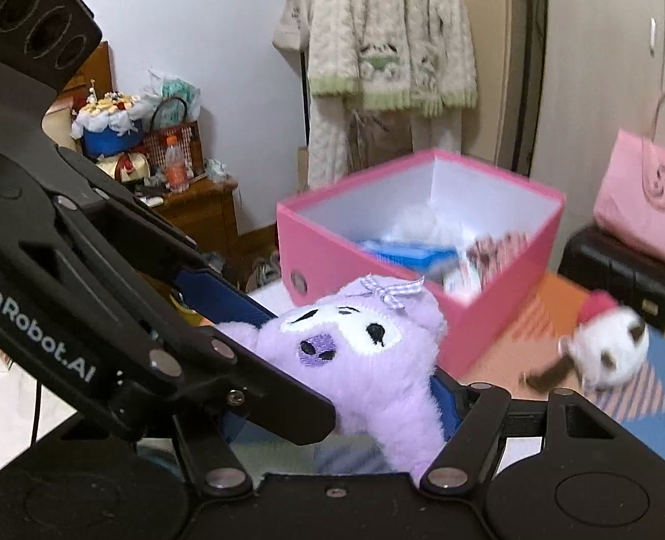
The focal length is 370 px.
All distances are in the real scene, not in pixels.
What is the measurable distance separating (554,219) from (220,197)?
99.1 cm

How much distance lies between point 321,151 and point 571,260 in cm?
74.9

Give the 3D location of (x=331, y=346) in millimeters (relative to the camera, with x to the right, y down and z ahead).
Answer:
(0, 26, 124)

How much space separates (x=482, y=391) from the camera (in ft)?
0.317

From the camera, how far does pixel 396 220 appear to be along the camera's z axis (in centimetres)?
50.4

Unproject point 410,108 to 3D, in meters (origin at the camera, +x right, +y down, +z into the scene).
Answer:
(0.233, -0.490, 1.049)

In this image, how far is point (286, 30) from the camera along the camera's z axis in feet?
4.129

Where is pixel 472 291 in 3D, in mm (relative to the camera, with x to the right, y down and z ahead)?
(149, 22, 380)

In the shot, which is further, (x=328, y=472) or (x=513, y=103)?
(x=513, y=103)

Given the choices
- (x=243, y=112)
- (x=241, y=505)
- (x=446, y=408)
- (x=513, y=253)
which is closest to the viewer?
(x=241, y=505)

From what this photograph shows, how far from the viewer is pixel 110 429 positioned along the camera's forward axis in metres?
0.060

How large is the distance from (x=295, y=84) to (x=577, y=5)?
115.7 centimetres

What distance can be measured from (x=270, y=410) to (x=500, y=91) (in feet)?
4.254

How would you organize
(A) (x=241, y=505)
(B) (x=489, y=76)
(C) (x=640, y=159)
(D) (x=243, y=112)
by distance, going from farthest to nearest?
(D) (x=243, y=112) → (B) (x=489, y=76) → (C) (x=640, y=159) → (A) (x=241, y=505)

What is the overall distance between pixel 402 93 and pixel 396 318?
3.250 feet

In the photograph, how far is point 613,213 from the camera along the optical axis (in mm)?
739

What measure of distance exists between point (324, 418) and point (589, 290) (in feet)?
3.094

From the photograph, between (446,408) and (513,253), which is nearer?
(446,408)

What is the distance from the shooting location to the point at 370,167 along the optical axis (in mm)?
1623

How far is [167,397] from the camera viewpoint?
0.066 meters

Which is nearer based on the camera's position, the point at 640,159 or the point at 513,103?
the point at 640,159

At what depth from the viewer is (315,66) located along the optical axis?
88.1 cm

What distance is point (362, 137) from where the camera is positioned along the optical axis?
5.033ft
